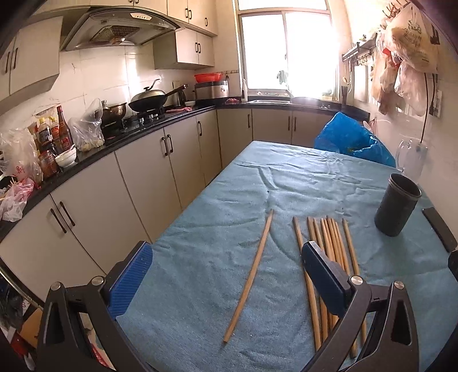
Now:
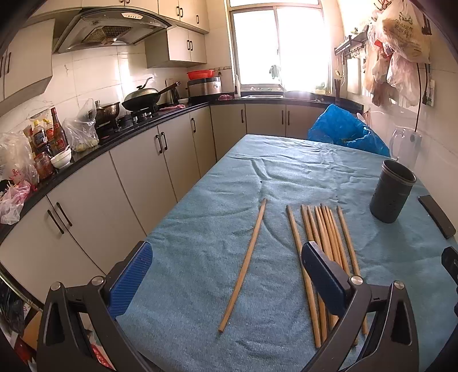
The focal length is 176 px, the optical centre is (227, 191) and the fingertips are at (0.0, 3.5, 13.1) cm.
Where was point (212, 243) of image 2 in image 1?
[218, 254]
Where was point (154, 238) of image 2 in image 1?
[159, 246]
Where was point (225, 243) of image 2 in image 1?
[231, 254]
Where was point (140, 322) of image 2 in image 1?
[145, 332]
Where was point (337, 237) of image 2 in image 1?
[342, 251]
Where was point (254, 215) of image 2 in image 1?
[260, 226]
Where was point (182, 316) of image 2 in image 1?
[187, 326]
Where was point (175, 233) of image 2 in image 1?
[180, 242]
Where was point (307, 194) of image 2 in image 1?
[313, 206]
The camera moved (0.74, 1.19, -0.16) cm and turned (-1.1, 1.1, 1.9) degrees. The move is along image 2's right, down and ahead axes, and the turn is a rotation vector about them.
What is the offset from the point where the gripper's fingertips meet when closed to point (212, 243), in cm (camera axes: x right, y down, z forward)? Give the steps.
Match in image 1: (218, 254)
Lens distortion: small
Corrected for the turn = (218, 254) rotated by (1.1, -1.1, -1.9) degrees = (217, 251)
Disparity in y = 251 - 243 = 8 px, too small to triangulate
Depth: about 25.3 cm
Right of the camera: about -2.2 cm
Down from the camera: about 7.7 cm
Offset = (right, down, depth) - fingertips = (-2.2, 7.7, 25.3) - (0.0, 3.5, 13.1) = (-2.2, 4.2, 12.2) cm
Would the fingertips close on that exact spot? no
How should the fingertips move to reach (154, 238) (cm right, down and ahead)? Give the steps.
Match in image 1: (159, 246)
Lens distortion: small
Corrected for the turn = (159, 246) rotated by (1.1, -1.1, -1.9) degrees = (157, 245)
Disparity in y = 245 - 238 = 7 px, too small to triangulate
Depth: about 26.4 cm
Right of the camera: about -12.0 cm
Down from the camera: about 7.7 cm
Offset = (right, down, depth) - fingertips = (-12.0, 7.7, 26.4) - (0.0, 3.5, 13.1) = (-12.0, 4.2, 13.3) cm
Would the fingertips close on that exact spot? no
